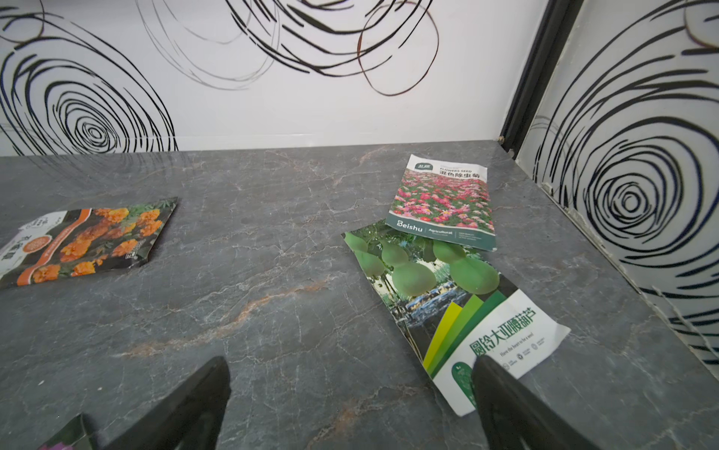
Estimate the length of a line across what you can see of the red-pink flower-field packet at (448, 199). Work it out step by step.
Real size ≈ 11.1 cm
Edge pixels: (398, 189), (491, 209)
Size in pixels = √((491 - 398)² + (209 - 189)²) = 95 px
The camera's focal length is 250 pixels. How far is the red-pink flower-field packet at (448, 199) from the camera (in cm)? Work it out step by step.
Distance from the camera = focal length · real size / size in pixels = 250 · 11.1 / 95 = 29.2 cm
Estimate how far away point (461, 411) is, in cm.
16.3
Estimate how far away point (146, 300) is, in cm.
22.9
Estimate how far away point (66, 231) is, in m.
0.297
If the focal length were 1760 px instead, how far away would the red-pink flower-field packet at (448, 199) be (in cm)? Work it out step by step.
Distance from the camera = focal length · real size / size in pixels = 1760 · 11.1 / 95 = 205.6 cm
